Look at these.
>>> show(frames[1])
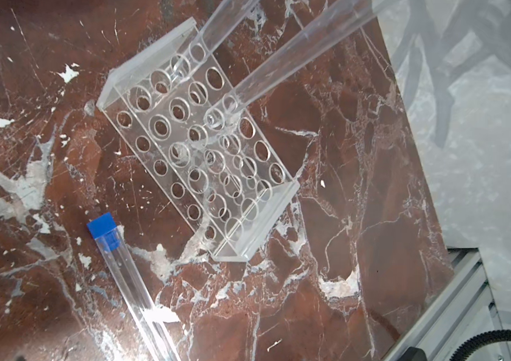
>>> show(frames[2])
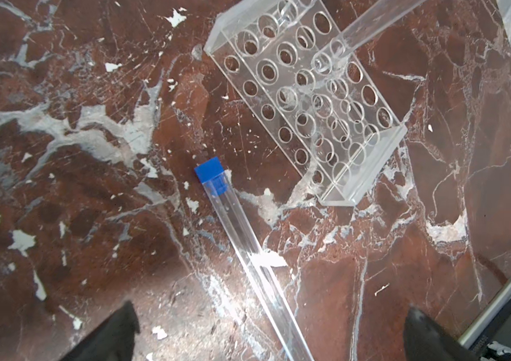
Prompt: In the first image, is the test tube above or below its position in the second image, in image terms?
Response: Below.

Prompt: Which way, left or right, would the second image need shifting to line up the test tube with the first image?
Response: Left.

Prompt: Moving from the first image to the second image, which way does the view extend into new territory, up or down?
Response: Down.

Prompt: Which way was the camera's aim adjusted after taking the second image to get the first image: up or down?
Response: Up.

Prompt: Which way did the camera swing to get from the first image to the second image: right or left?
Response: Left.

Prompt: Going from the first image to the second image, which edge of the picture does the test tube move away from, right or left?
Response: Left.

